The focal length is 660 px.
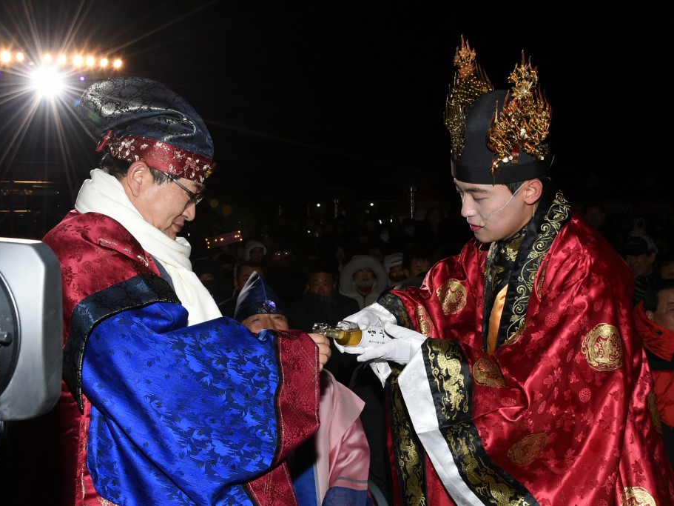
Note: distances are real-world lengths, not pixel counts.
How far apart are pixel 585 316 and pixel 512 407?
45 cm

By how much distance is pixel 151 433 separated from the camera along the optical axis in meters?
1.95

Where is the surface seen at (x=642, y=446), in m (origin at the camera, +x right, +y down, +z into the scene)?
(1.18, 0.75, 2.53)

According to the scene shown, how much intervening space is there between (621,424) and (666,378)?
193 centimetres

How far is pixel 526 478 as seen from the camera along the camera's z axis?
255 cm

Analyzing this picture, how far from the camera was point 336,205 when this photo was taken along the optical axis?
23349mm

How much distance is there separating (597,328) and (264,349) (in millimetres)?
1290

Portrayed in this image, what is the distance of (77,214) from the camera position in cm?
221

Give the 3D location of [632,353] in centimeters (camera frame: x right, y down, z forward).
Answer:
(114, 39, 254)

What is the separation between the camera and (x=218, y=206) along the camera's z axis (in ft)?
59.2

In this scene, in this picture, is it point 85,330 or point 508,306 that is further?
point 508,306

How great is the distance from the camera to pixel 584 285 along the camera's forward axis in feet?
8.61

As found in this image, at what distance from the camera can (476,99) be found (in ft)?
10.1

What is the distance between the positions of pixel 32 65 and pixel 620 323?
1390cm

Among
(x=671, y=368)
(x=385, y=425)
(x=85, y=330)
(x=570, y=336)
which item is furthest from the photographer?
(x=671, y=368)

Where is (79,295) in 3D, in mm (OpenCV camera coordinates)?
(-760, 127, 1968)

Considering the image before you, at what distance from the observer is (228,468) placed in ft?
6.52

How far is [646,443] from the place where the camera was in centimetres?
255

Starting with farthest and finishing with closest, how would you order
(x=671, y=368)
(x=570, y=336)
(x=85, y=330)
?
(x=671, y=368), (x=570, y=336), (x=85, y=330)

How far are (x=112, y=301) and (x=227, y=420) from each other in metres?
0.49

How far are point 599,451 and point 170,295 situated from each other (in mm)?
1668

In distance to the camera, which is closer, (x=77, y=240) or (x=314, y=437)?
(x=77, y=240)

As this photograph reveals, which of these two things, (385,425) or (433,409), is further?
(385,425)
